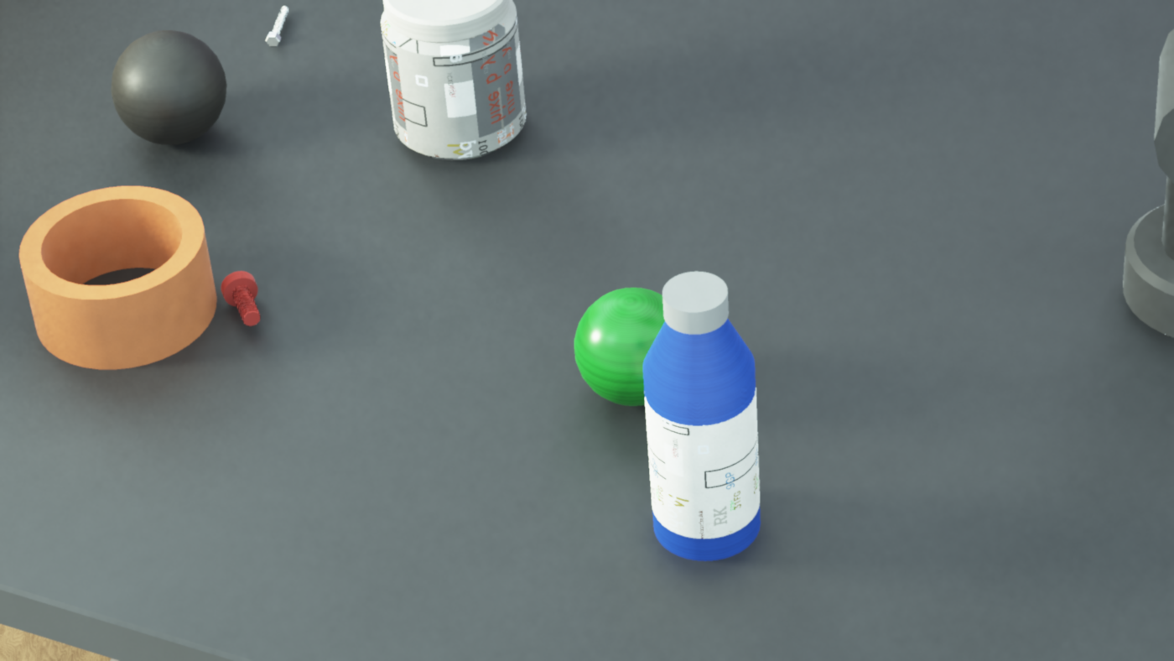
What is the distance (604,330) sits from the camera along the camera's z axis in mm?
1458

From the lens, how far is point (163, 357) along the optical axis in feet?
5.08

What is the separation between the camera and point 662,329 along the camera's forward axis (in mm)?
1344

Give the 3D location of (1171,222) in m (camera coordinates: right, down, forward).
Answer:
(0.301, -0.056, 1.491)

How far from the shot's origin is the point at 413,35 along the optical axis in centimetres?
161.7

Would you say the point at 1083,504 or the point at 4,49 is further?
the point at 4,49

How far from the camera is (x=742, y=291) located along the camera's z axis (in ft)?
5.12

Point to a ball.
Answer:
(619, 343)

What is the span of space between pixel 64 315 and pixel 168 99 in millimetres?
182

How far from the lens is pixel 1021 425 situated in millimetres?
1463

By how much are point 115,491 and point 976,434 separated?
43.7cm

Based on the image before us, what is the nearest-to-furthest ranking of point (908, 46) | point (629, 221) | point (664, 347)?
point (664, 347)
point (629, 221)
point (908, 46)

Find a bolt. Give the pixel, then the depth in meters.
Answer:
[241, 295], 1.563 meters

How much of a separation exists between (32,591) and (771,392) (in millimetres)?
387

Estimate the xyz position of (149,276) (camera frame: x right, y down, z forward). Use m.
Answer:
(-0.231, -0.029, 1.526)

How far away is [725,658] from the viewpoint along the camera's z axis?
1352 mm

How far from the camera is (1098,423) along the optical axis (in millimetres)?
1461

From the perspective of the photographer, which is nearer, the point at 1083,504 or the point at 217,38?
the point at 1083,504

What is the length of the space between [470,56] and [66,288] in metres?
0.27
